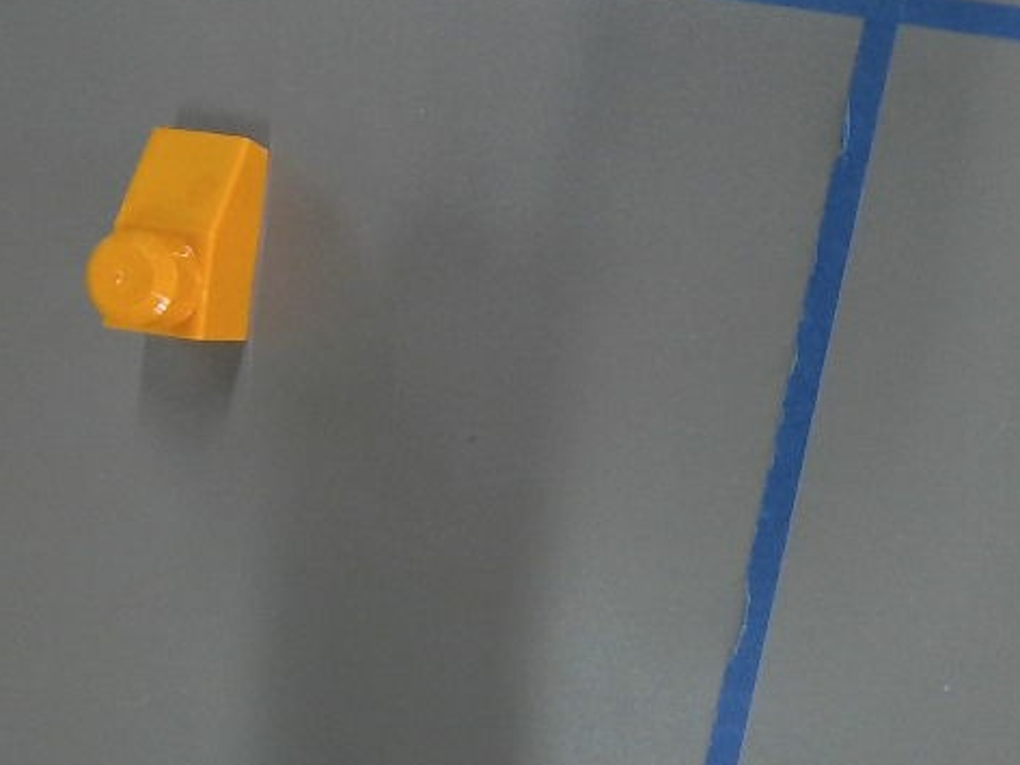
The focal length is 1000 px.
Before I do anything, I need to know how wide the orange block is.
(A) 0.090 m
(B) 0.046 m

B

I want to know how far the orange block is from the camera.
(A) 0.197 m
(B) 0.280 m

B

